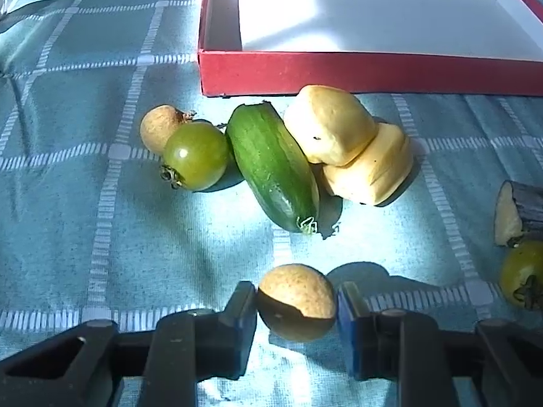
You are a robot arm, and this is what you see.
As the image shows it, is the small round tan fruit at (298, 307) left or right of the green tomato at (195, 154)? right
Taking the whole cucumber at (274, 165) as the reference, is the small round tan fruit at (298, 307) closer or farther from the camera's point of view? closer
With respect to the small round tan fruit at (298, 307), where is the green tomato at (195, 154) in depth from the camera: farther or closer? farther
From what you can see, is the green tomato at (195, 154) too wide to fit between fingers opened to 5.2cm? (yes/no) no
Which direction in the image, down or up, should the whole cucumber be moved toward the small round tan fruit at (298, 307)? down
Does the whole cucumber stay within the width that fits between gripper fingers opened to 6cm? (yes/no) yes
